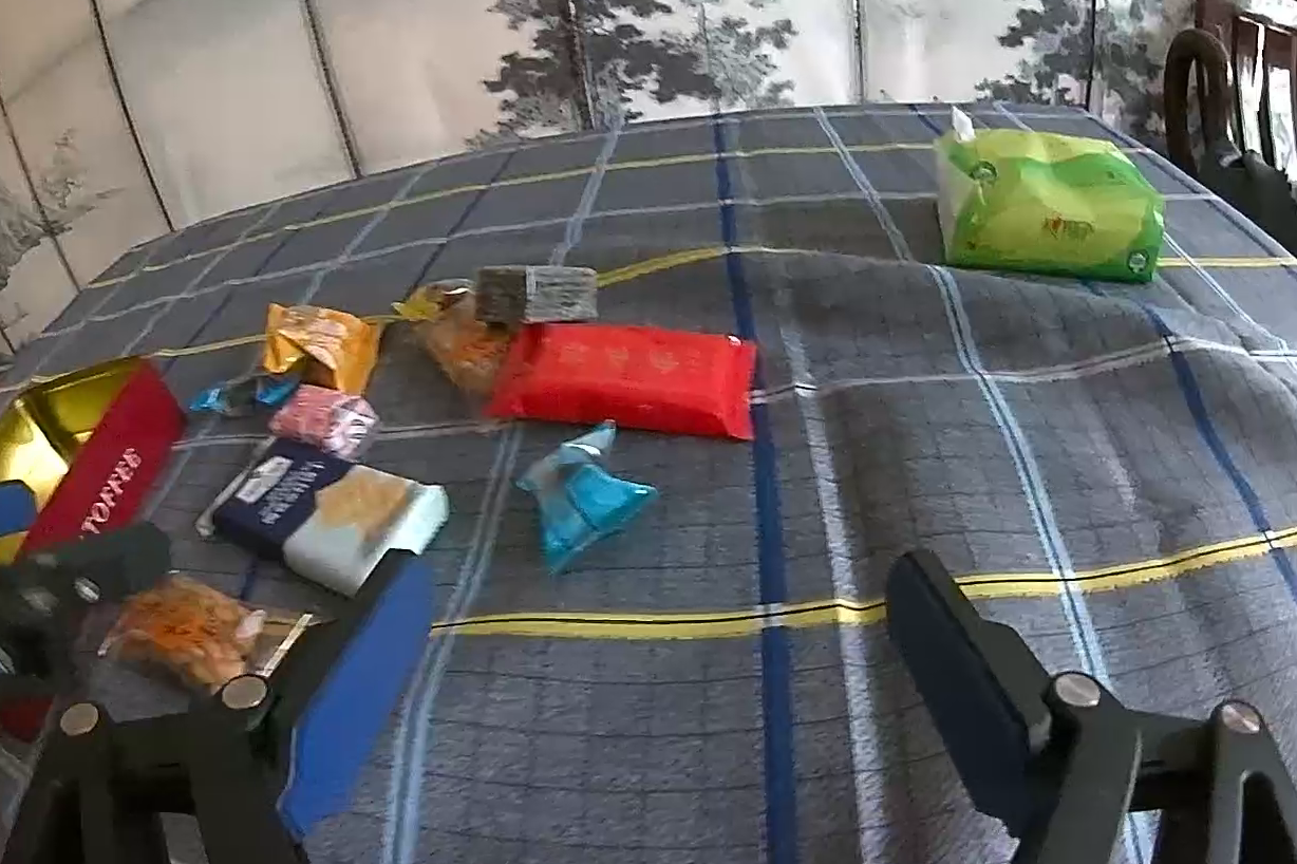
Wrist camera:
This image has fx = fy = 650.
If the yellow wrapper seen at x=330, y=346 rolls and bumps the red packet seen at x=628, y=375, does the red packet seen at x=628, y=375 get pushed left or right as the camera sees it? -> right
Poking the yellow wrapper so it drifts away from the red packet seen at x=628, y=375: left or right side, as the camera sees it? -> right
